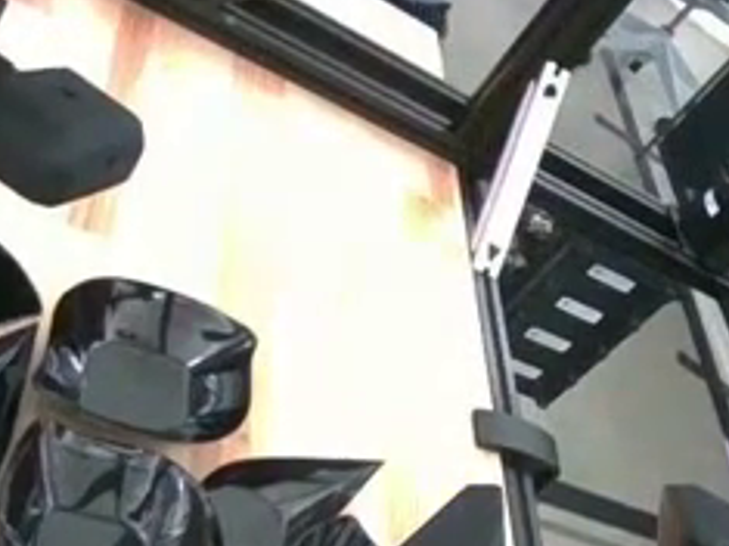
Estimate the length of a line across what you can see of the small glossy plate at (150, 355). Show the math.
Physical size ≈ 8.5 cm
Edges: (50, 334), (248, 386)
Apparent size = √((248 − 50)² + (386 − 334)²) = 205 px
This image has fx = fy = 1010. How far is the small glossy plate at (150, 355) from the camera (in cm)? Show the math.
Distance from the camera = focal length × physical size / apparent size = 1010 × 8.5 / 205 = 41.9 cm
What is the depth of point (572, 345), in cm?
89.3
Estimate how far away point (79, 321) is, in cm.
41.4
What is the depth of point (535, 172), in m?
0.769
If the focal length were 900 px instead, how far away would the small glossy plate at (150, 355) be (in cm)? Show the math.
Distance from the camera = focal length × physical size / apparent size = 900 × 8.5 / 205 = 37.3 cm
